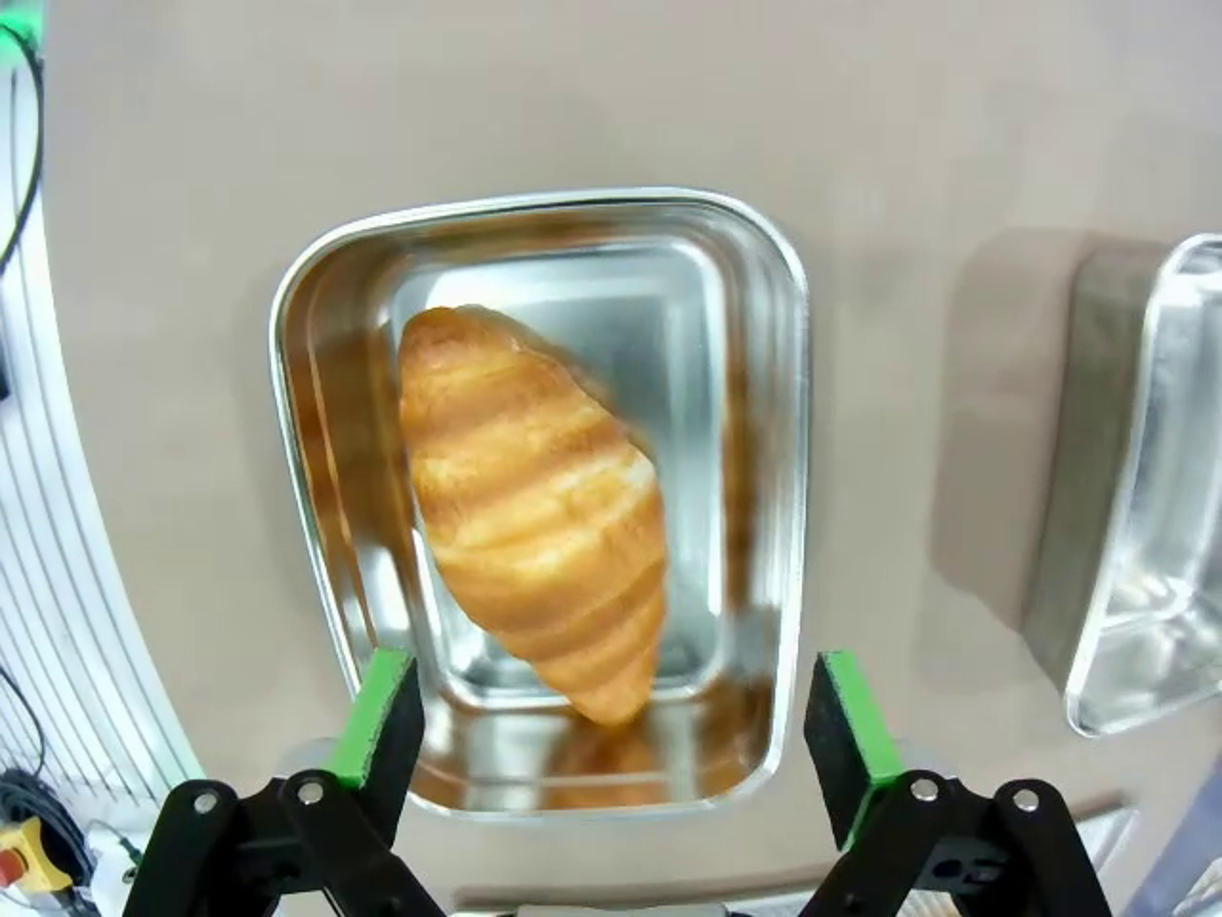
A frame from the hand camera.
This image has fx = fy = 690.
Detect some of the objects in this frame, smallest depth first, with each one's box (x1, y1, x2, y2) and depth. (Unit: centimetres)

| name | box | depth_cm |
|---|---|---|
| croissant | [399, 308, 666, 726] | 17.9 |
| silver metal tray | [271, 189, 810, 814] | 19.9 |
| silver metal tray | [1023, 235, 1222, 736] | 24.3 |

